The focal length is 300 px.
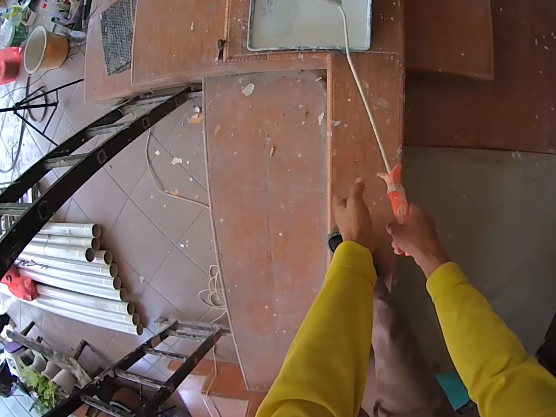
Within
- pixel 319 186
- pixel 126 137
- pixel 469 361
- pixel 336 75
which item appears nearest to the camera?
pixel 469 361

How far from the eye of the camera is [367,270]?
40.4 cm

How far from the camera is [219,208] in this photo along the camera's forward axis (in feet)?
4.20

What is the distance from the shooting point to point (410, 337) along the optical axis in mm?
570

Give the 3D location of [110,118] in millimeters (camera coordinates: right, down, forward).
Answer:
(-791, -398, 1195)

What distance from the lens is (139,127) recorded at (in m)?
0.97

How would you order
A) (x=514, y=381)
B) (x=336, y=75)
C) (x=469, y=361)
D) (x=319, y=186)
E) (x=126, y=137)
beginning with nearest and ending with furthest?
1. (x=514, y=381)
2. (x=469, y=361)
3. (x=336, y=75)
4. (x=126, y=137)
5. (x=319, y=186)

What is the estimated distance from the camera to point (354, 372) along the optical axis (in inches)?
12.23

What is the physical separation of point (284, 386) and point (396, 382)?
33.9 centimetres

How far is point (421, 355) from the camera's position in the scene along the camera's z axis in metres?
0.52

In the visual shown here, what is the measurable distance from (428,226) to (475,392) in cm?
27.8

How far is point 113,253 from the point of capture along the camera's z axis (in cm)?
180.0

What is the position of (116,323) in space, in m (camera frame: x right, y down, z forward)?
(-1.226, 0.827, 1.875)

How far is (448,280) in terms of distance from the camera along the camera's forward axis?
38.0cm

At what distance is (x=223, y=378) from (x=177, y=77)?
1.84 meters

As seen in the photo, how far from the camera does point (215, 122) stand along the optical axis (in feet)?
3.83

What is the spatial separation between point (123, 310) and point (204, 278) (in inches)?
29.58

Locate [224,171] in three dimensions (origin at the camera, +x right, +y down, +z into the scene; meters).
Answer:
(-0.225, -0.152, 1.229)

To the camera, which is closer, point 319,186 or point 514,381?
point 514,381

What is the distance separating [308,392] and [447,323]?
236 mm

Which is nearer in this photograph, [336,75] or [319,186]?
[336,75]

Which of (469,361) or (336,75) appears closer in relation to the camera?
(469,361)

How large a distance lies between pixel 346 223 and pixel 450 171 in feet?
3.29
